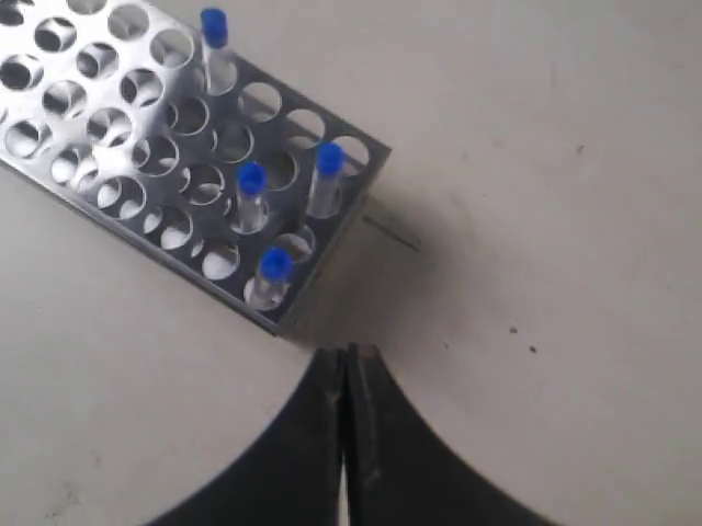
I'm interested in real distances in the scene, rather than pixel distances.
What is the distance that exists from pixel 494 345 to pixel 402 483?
295 mm

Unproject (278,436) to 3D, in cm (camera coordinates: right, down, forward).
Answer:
(-1.0, 2.9, 8.0)

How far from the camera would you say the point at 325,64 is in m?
0.385

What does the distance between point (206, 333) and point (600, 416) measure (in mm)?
252

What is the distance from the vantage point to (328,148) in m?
0.242

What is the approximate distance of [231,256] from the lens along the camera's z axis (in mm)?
263

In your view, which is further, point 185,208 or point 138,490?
point 138,490

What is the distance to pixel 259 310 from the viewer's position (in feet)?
0.838

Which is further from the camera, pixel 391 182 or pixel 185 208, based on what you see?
pixel 391 182

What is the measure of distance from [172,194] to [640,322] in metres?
0.303

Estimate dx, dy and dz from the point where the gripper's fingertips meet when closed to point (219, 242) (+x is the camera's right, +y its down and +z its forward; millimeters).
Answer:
(-63, -31, 144)

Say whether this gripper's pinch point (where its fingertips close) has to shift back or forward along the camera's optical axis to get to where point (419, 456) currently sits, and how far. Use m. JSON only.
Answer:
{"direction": "back", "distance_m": 0.045}

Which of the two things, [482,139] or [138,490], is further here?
[482,139]

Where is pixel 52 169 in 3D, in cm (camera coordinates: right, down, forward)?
(-14.4, -3.5, 26.5)

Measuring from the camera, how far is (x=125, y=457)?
1.038 feet

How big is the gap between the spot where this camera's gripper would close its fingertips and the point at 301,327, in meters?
0.224

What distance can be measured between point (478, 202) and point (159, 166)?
208mm

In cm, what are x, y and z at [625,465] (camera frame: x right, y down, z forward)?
(17.1, 13.9, 33.9)

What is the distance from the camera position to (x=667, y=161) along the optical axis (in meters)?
0.388

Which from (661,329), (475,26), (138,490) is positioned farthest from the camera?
(475,26)

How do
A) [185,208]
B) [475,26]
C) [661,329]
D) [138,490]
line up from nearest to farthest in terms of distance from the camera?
[185,208] → [138,490] → [661,329] → [475,26]

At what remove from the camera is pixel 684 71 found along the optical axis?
16.00 inches

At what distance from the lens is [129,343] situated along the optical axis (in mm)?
330

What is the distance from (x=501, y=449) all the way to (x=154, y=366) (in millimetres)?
218

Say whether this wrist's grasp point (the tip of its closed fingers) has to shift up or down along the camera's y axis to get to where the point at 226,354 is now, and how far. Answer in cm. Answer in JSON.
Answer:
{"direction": "down", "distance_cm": 3.8}

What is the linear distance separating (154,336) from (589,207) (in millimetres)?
299

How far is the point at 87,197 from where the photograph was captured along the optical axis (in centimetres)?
26.2
